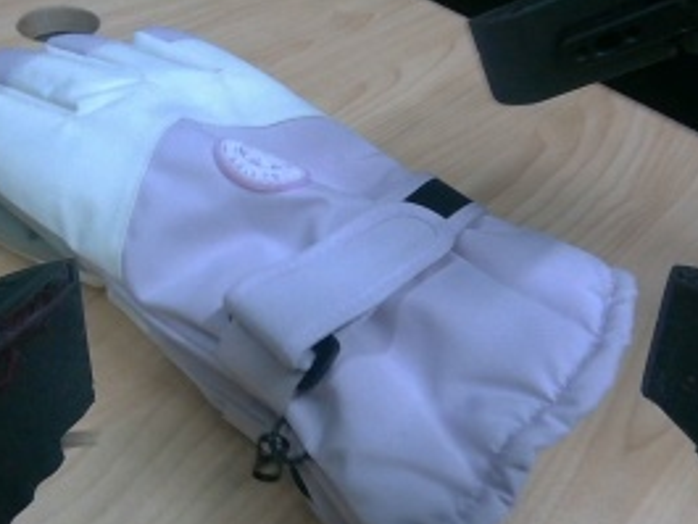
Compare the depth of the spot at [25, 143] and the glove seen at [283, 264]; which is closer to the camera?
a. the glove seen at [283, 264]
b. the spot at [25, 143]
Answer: a.
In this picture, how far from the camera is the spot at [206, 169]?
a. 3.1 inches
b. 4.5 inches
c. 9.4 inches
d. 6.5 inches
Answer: d.
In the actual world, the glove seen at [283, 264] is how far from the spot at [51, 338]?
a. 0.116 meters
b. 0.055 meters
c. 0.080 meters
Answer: c.
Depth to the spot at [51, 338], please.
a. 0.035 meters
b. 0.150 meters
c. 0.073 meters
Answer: c.
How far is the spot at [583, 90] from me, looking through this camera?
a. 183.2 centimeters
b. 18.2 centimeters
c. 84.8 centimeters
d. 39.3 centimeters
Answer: d.
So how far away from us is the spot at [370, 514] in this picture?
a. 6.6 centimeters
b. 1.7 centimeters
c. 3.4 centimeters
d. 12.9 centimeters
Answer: d.
